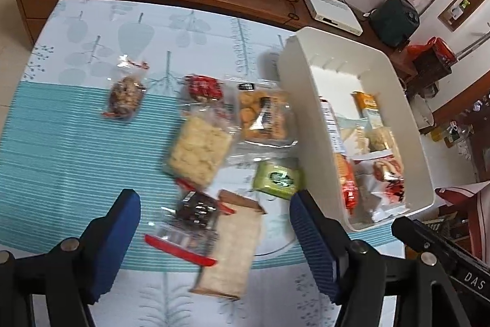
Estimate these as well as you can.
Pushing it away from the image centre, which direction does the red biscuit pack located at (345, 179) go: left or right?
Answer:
right
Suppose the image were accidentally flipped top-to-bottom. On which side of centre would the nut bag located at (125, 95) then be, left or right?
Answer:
left
